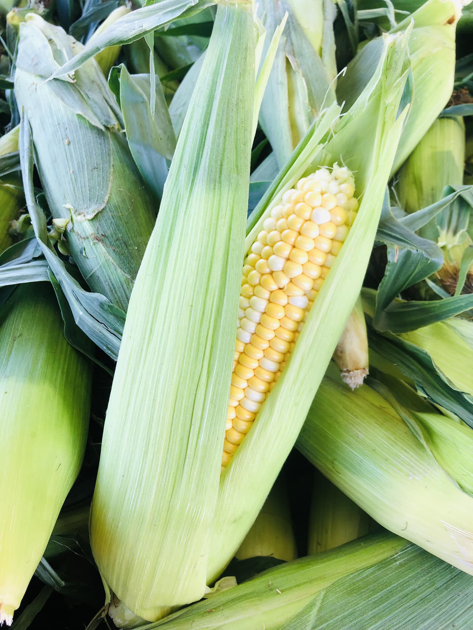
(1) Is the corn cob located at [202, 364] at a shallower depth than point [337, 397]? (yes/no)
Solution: Yes
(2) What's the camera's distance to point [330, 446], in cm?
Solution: 24.5
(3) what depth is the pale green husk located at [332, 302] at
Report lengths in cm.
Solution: 21.3
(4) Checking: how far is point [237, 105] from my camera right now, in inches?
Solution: 7.8
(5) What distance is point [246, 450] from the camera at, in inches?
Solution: 8.2
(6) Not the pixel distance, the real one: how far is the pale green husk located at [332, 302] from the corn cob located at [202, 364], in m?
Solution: 0.063
